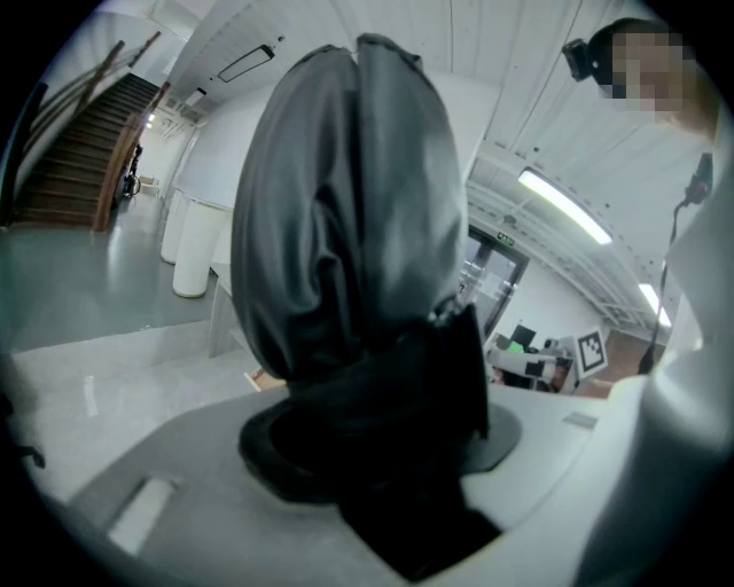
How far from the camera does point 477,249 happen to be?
3.616m

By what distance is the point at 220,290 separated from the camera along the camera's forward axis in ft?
3.068

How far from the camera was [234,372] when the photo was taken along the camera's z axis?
3.557 ft

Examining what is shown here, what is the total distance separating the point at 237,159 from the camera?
4.485 feet

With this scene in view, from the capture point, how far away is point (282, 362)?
0.083 metres

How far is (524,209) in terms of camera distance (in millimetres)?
2079

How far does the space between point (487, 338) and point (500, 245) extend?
7.346 feet

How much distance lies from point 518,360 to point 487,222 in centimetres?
388.6

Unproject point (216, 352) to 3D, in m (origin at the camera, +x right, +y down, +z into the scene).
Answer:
(-1.263, 0.485, 1.070)

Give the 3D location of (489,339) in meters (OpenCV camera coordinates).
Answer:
(2.791, 1.143, 3.630)

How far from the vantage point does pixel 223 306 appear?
3.288 feet

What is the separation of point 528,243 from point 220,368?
5237 millimetres

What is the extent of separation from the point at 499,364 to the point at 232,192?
2369 millimetres

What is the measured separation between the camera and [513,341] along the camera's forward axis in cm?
289.4

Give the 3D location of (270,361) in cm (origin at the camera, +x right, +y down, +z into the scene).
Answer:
(-5.6, 3.7, 8.2)

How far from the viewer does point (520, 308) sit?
3.349 metres
